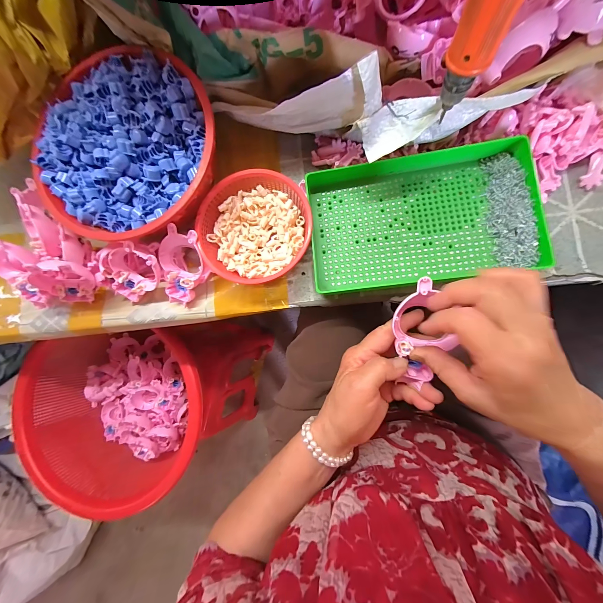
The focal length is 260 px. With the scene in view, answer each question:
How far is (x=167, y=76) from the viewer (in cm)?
28.0

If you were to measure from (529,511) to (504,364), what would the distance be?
0.160m

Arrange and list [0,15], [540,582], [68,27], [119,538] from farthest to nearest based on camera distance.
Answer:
[119,538]
[68,27]
[0,15]
[540,582]

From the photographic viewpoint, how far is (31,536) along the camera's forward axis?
0.842m

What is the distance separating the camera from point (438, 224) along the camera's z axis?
0.999ft

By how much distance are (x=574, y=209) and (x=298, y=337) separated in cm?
37.1

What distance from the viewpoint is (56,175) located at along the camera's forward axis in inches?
11.75

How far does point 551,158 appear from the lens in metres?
0.292

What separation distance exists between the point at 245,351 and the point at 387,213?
0.640m

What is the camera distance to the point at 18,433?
1.853ft

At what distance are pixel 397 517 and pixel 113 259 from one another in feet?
1.325

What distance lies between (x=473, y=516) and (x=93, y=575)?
154.1 centimetres

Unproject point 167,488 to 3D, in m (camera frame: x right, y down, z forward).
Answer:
(-0.270, 0.376, 0.514)

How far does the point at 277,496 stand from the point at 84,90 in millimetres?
495

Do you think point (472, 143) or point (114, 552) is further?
point (114, 552)

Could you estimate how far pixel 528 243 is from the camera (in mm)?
272

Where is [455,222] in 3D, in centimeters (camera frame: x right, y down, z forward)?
(18.3, -9.3, 30.2)

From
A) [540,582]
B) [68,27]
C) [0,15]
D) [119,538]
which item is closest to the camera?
[540,582]

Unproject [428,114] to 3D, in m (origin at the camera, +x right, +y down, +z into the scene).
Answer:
(0.128, -0.188, 0.257)

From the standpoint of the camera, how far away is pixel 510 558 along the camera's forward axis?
0.640 feet

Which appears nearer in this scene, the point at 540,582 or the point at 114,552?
the point at 540,582

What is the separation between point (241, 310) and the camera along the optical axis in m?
0.338

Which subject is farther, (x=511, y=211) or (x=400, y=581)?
(x=511, y=211)
